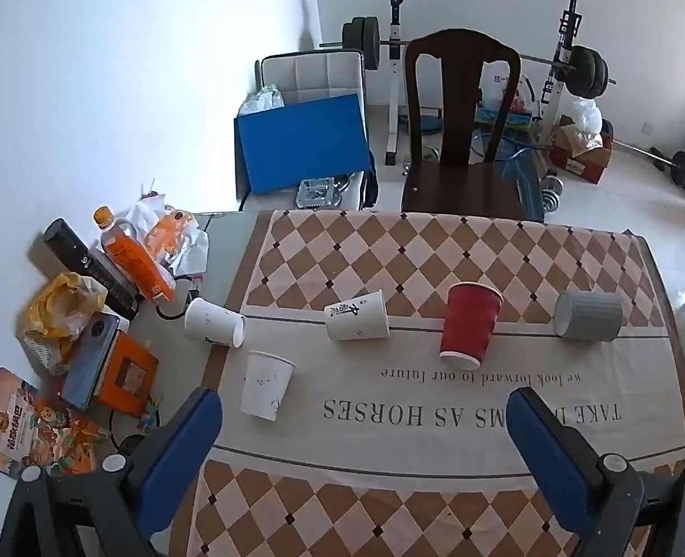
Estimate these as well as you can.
Q: Determine whether the surface at (404, 325) is located at a distance greater than 100cm from the camera. (Y/N)
A: N
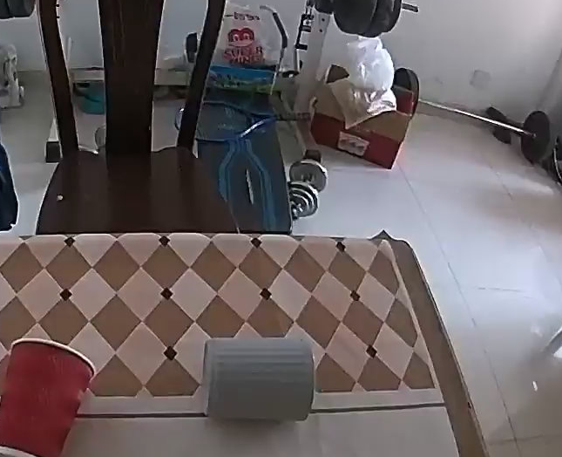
Q: Determine whether the surface at (418, 216) is located at a distance greater than 450cm from the camera. (Y/N)
A: N
